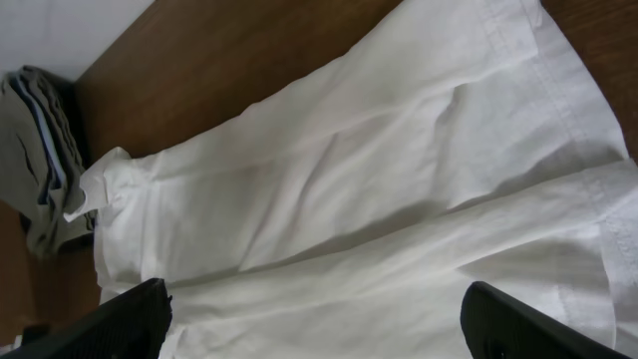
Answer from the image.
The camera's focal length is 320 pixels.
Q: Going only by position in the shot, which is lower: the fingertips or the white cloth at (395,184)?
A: In the shot, the fingertips appear lower than the white cloth at (395,184).
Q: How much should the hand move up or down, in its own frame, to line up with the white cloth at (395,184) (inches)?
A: Go 1.3 in down.
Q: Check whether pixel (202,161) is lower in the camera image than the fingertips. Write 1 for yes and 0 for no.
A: 0.
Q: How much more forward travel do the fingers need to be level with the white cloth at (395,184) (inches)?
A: Close to 5.7 in.
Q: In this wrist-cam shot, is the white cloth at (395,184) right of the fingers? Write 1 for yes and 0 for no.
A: 1
